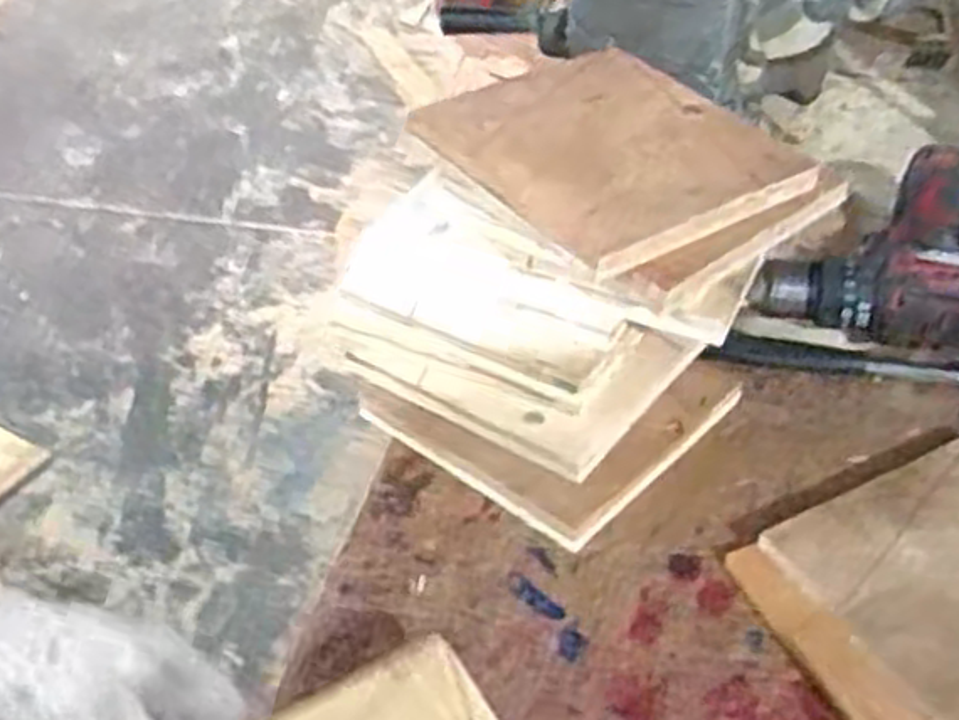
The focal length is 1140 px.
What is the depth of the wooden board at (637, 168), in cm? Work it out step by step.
Edges: (407, 123), (817, 176)
Actual span ≈ 23.9 cm
Span in the image = √((817 − 407)² + (176 − 123)²) = 413 px
Depth = focal length × actual span / span in the image = 1140 × 23.9 / 413 = 66.0 cm
